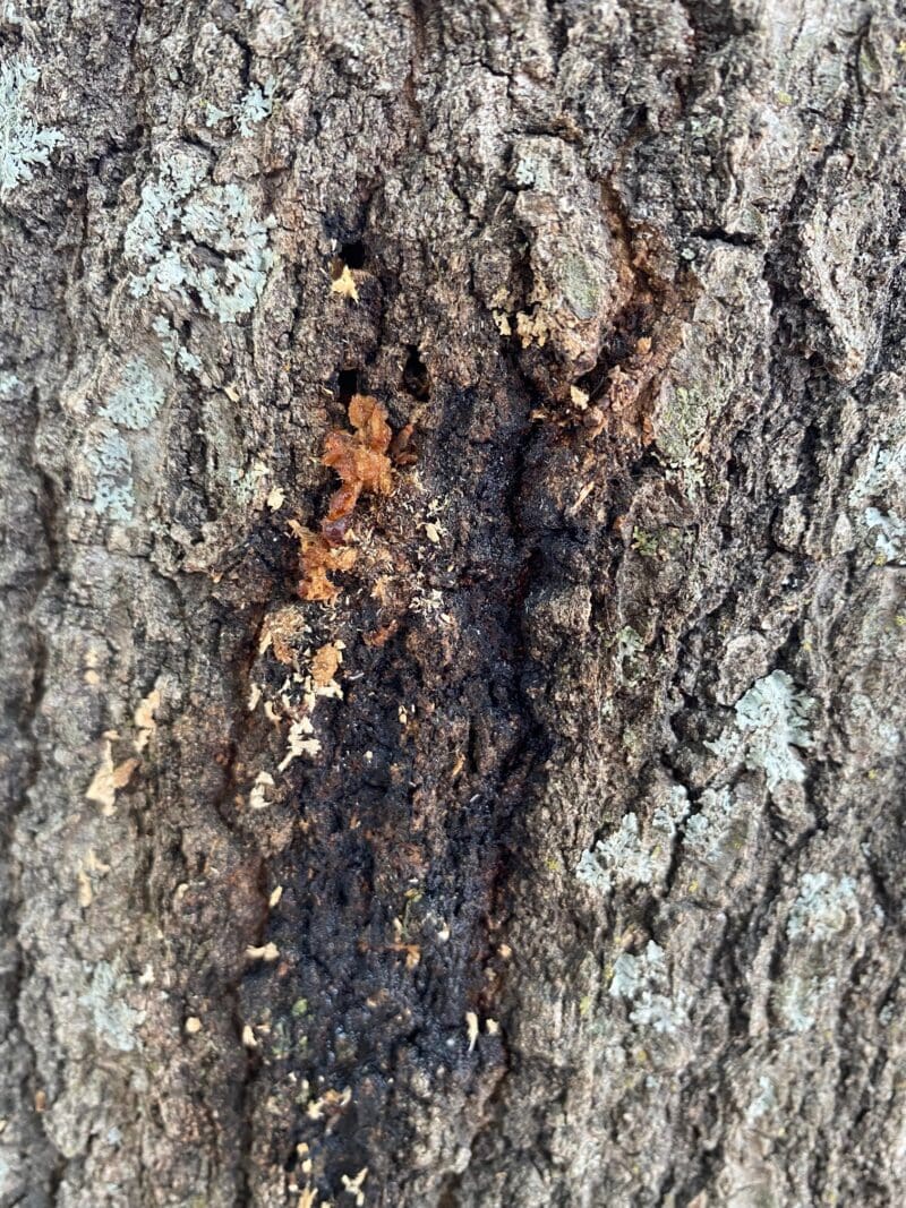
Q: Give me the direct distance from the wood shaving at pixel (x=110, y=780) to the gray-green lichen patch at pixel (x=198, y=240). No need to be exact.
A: approx. 10cm
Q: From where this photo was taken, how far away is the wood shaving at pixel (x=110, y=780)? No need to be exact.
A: approx. 20cm
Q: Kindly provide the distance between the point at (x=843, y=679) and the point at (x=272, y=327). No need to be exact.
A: approx. 11cm
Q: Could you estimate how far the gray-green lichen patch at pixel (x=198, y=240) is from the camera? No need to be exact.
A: approx. 18cm
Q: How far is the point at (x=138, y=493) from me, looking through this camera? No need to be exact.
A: approx. 19cm
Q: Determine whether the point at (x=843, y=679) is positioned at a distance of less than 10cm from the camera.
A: nope
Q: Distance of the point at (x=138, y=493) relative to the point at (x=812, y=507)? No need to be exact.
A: approx. 11cm
